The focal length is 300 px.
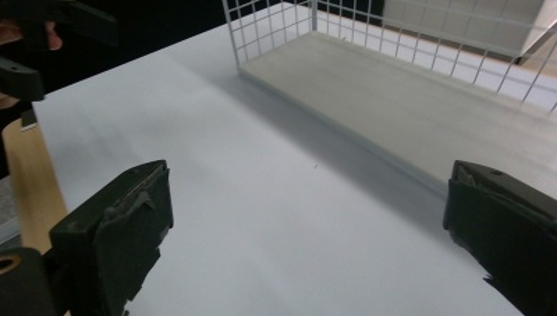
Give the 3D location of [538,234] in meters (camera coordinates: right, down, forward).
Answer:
(0.054, 0.016, 0.062)

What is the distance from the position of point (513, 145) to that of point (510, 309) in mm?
145

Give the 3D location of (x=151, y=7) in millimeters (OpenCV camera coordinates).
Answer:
(-400, -472, 943)

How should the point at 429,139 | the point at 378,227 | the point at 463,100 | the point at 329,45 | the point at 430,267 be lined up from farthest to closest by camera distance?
the point at 329,45 > the point at 463,100 > the point at 429,139 > the point at 378,227 > the point at 430,267

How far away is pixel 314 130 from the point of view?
333 mm

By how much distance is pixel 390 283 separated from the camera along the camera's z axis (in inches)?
8.27

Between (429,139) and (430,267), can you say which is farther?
(429,139)

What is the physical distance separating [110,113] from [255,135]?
21.1 cm

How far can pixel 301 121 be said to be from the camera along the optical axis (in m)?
0.35

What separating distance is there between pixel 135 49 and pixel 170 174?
2.878 feet

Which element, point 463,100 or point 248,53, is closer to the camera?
point 463,100

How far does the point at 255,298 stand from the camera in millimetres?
214

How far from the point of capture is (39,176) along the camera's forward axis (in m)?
0.36

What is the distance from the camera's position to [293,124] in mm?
345

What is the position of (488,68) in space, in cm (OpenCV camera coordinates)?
(25.8, -11.0, 36.7)

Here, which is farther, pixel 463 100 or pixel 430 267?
pixel 463 100

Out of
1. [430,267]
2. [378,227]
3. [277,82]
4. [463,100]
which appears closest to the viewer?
[430,267]

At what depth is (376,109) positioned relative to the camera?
1.062ft

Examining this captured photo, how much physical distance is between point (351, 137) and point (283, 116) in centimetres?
8.8

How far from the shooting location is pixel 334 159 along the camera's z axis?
0.981 feet

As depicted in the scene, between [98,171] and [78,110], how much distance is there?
14.9cm

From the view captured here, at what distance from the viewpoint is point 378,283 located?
21.1cm

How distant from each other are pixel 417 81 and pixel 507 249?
0.32 metres
